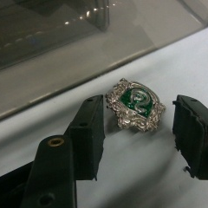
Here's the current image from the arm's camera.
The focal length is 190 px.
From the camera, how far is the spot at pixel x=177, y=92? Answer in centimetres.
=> Approximately 12.3 cm.
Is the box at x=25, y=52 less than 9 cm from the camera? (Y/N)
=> N.
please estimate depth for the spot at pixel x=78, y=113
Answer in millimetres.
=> Approximately 81 mm.
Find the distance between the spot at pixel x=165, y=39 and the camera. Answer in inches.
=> Approximately 5.8 in.
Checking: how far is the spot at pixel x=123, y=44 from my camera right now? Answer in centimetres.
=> Approximately 14.6 cm.
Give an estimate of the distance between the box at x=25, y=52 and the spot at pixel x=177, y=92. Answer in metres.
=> Approximately 0.107 m.
